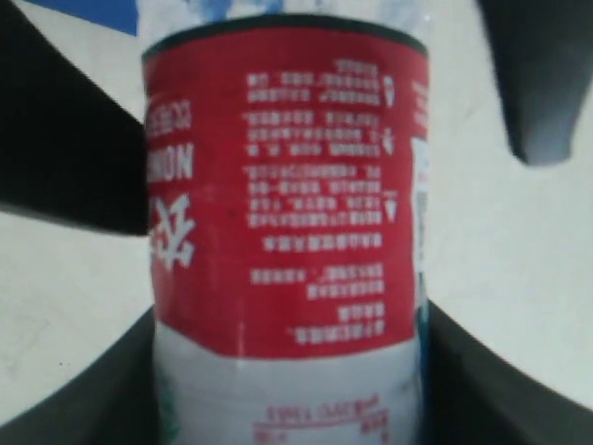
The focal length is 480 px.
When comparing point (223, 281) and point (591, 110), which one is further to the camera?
point (591, 110)

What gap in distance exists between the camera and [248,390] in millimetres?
76

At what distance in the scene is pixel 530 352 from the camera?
466 millimetres

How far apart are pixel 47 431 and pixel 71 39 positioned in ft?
0.54

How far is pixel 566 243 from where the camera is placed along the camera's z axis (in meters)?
0.38

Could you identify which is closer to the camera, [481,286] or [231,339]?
[231,339]

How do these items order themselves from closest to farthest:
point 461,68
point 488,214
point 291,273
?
point 291,273
point 461,68
point 488,214

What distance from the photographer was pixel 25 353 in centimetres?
27.2

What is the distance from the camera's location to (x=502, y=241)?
352 millimetres

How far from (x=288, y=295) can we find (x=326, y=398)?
1.7 centimetres

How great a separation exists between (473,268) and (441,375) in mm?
288

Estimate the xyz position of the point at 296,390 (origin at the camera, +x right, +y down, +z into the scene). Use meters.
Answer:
(0.000, 0.026, 0.075)

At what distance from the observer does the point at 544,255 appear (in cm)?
37.9

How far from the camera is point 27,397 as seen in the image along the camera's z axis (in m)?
0.29

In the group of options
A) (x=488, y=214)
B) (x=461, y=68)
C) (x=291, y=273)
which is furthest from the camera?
(x=488, y=214)

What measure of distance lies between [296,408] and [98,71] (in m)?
0.17

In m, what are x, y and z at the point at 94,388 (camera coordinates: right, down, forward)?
(-0.032, 0.027, 0.078)

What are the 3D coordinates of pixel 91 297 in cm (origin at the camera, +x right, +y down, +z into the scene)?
(-11.2, 4.1, 26.4)

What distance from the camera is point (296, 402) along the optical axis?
7.5 cm

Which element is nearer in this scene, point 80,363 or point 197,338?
point 197,338

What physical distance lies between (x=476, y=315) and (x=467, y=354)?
0.34 metres

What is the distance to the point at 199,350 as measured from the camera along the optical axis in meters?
0.08

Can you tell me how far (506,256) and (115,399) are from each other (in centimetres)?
34.4
